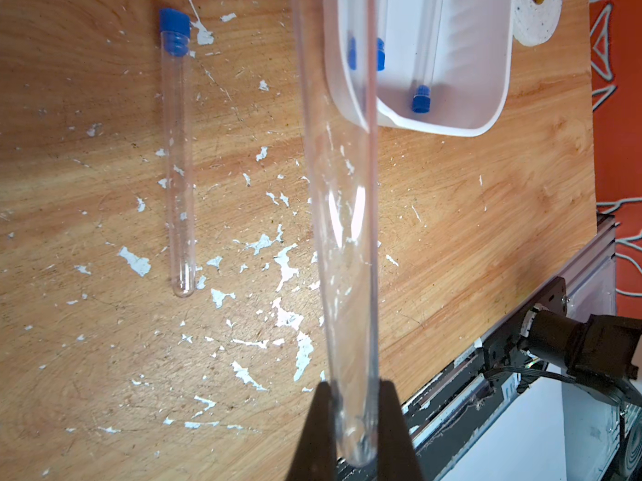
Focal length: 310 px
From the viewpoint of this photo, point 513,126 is 35.0 centimetres away.
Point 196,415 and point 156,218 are 13.3 centimetres apart.
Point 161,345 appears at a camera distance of 22.2 centimetres.
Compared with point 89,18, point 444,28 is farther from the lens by 9.5 centimetres.
